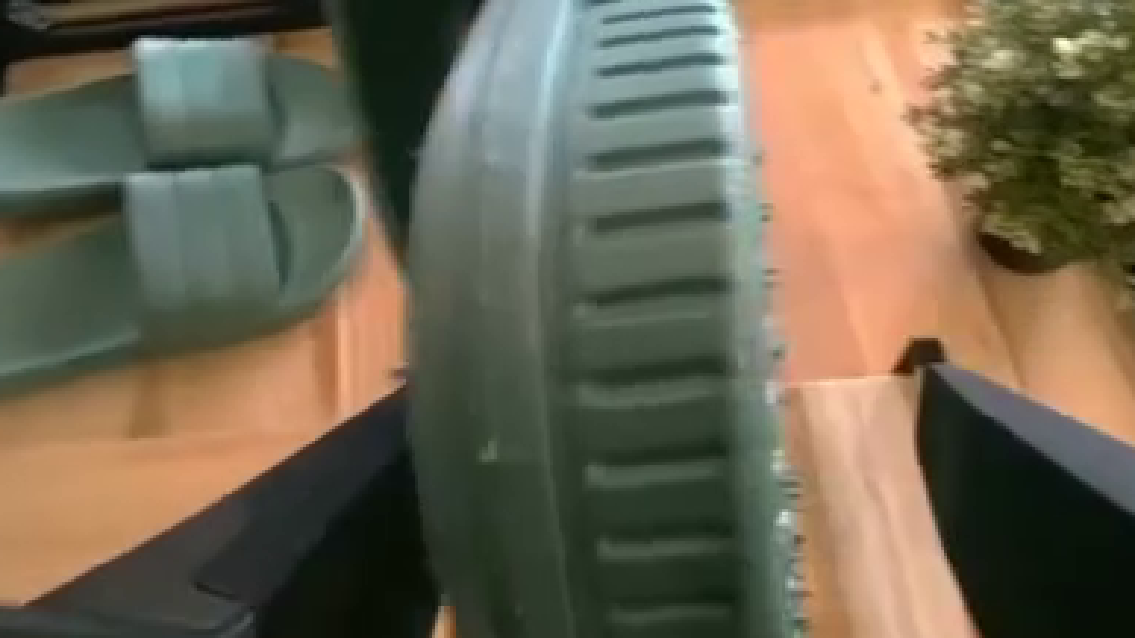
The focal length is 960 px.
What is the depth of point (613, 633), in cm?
6.9
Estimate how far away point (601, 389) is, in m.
0.067
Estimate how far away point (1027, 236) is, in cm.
48.4
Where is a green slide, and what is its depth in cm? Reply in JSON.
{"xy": [222, 257], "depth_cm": 53.4}
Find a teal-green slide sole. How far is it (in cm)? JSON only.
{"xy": [568, 180], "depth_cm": 7.1}
